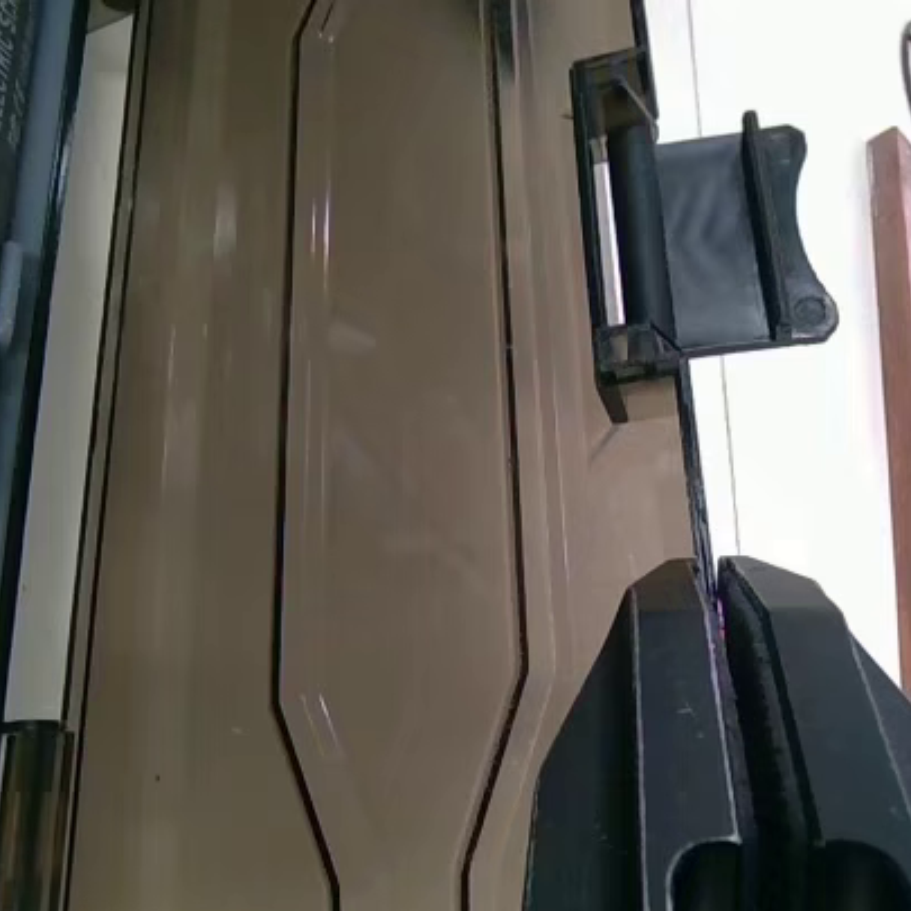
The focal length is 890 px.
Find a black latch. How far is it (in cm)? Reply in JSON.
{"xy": [714, 271], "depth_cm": 11.8}
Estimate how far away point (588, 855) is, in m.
0.060
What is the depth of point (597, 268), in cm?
12.2
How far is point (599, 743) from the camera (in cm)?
6.8
